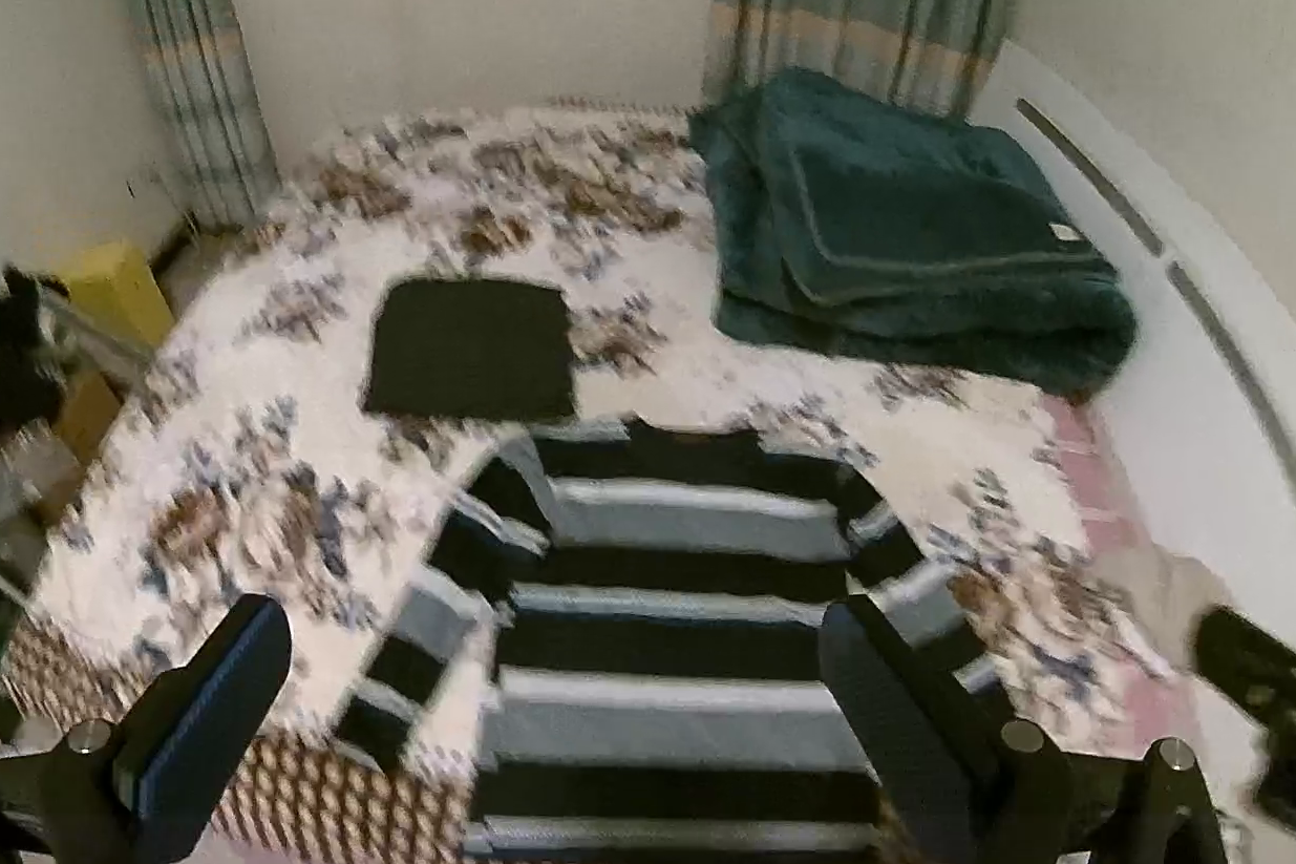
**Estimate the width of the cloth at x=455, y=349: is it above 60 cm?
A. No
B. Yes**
A.

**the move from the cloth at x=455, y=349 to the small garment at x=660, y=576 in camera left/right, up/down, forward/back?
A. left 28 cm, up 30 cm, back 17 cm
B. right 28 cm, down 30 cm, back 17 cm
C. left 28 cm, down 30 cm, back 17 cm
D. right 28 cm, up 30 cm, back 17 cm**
B.

